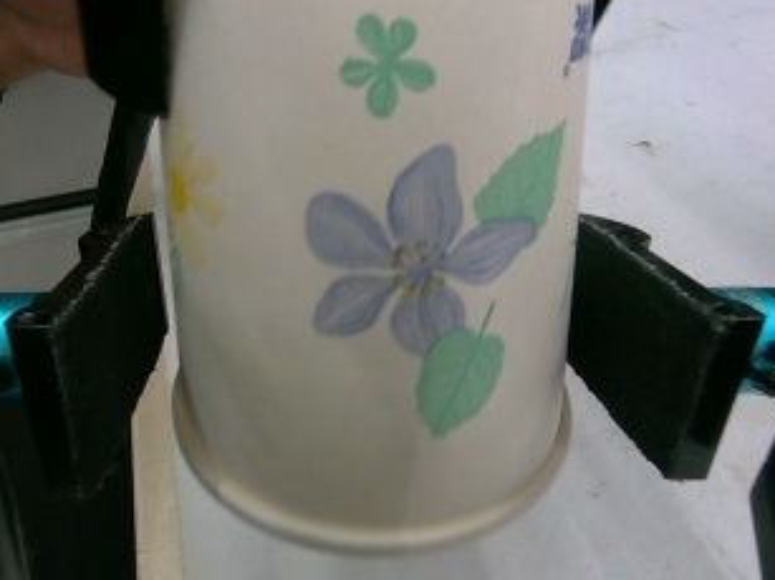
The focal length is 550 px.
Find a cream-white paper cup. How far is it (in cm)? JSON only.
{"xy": [374, 129], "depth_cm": 6.3}
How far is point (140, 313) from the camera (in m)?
0.097
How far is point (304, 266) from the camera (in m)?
0.069
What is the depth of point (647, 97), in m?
0.323
